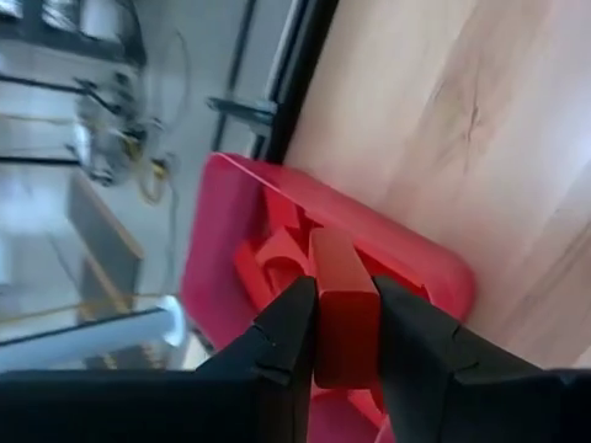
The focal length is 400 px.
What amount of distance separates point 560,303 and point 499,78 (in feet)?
0.377

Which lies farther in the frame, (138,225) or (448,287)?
(138,225)

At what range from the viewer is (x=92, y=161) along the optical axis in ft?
8.876

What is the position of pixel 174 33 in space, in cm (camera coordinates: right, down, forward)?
(-63.4, -98.3, 210.6)

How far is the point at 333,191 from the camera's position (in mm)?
273

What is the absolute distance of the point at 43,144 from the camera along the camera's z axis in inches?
118.22

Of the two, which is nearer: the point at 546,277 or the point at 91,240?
the point at 546,277

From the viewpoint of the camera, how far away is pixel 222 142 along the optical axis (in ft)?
6.078

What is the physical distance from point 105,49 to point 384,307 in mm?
2785

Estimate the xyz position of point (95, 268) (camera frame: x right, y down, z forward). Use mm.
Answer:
(-1590, 377, 3203)

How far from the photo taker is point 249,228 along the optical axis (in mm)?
321

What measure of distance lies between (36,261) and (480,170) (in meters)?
4.976

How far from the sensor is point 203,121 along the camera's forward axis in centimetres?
195.3

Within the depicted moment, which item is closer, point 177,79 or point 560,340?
point 560,340

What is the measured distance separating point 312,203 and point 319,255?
0.393 feet

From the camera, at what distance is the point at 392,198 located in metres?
0.248

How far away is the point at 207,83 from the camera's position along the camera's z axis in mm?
1915

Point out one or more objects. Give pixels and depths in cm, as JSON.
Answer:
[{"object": "red block", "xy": [342, 273], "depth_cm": 10.0}]
